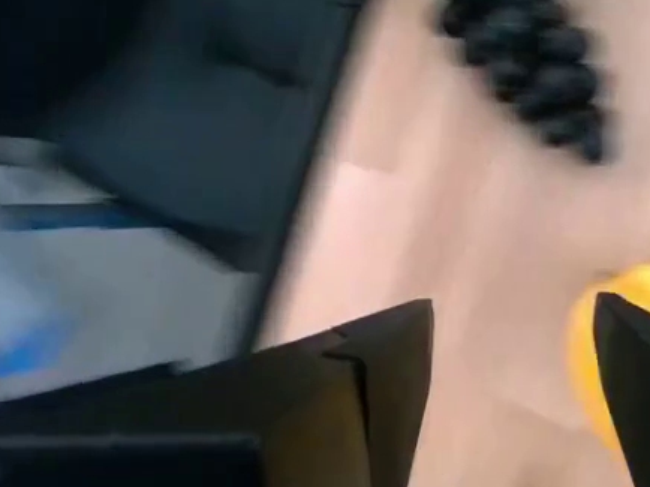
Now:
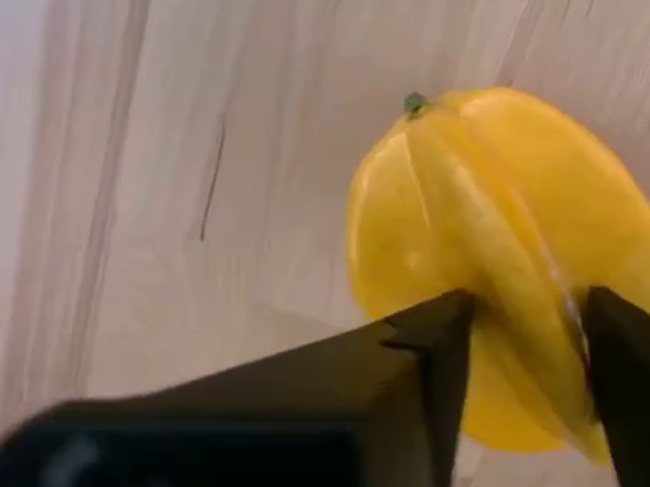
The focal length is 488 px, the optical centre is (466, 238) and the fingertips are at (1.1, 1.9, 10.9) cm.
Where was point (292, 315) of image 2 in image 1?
[530, 411]
